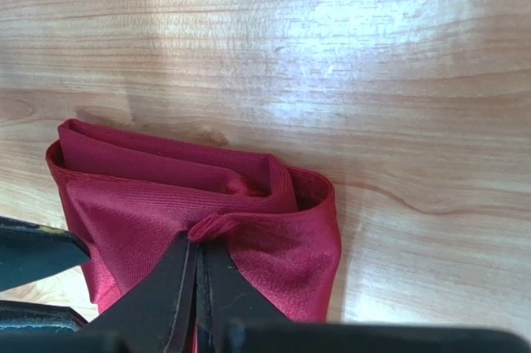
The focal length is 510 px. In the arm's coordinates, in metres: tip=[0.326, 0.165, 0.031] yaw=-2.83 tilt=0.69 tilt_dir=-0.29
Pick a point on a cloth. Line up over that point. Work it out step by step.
Cloth: at (148, 186)
Spot straight below the gripper: (226, 216)
Error right in the picture ≈ -0.014 m
Error up in the picture ≈ 0.016 m
Picture right, in the arm's axes = (cos(yaw), sin(yaw)) = (cos(-2.83), sin(-2.83)) = (-0.952, -0.307)
Picture up, in the arm's axes = (-sin(yaw), cos(yaw)) = (0.307, -0.952)
Move = error right × picture right + error up × picture up = -0.014 × (-0.952, -0.307) + 0.016 × (0.307, -0.952) = (0.018, -0.011) m
Goal = tip + move = (0.326, 0.165) + (0.018, -0.011) = (0.344, 0.154) m
Length of the move = √(0.018² + (-0.011)²) = 0.021 m
Lined up before moving (within 0.02 m)? 0.021 ≥ 0.02, so no
